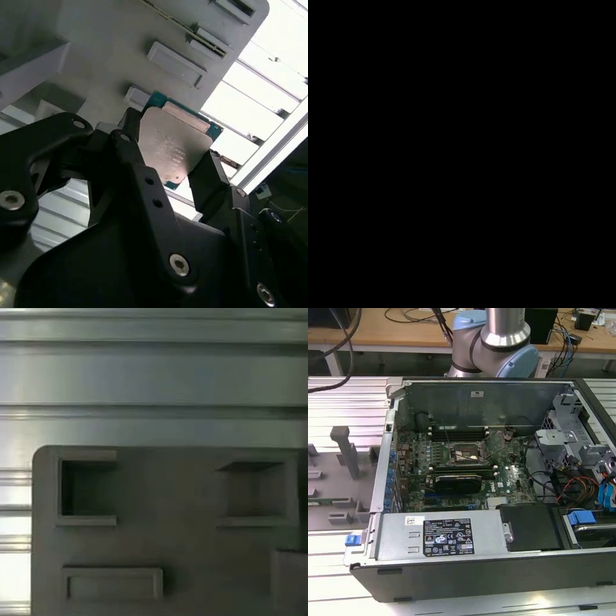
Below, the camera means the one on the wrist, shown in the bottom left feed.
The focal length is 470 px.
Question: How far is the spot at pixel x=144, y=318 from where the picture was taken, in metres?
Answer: 0.297m

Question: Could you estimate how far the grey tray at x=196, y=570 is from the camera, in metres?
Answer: 0.274m

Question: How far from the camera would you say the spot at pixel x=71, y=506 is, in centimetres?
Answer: 25.9cm

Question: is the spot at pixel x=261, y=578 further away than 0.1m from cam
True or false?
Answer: True

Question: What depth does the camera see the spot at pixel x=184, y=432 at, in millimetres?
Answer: 289mm

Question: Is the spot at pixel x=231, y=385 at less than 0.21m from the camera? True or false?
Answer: False

